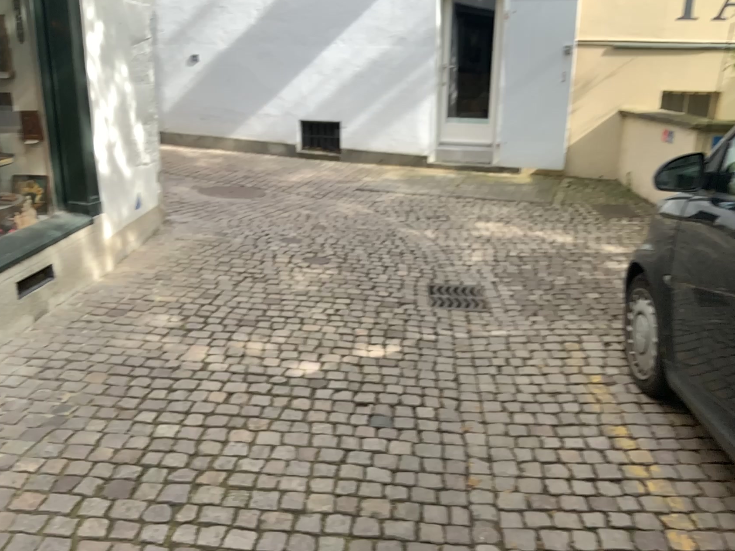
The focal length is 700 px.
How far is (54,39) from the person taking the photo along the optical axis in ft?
14.0

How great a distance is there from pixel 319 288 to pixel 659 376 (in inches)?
85.4

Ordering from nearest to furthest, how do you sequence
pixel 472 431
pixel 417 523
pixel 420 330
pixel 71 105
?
pixel 417 523, pixel 472 431, pixel 420 330, pixel 71 105

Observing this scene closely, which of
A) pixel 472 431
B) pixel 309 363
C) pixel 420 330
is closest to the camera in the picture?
pixel 472 431

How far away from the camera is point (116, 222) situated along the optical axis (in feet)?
16.0

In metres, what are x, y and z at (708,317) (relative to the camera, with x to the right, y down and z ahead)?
(1.20, 0.15, 2.43)

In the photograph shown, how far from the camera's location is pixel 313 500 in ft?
7.67

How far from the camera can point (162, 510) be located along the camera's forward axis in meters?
2.24

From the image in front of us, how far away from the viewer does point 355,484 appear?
2443 mm

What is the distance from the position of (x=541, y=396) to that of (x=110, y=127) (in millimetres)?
3307

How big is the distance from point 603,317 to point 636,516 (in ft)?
6.63

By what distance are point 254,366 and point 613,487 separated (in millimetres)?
1697

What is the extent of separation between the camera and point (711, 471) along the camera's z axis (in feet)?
8.21

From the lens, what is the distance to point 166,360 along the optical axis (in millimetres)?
3346

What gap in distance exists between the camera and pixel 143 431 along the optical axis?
2693 millimetres

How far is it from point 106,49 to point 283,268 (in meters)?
1.82

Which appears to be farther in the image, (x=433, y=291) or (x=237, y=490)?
(x=433, y=291)

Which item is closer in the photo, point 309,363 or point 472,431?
point 472,431

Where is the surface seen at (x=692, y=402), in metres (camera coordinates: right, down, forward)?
(1.26, 0.49, 2.69)

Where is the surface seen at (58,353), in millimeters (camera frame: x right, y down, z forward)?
(-1468, 371, 3330)

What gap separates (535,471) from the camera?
100 inches

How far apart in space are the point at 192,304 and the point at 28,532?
6.85 feet
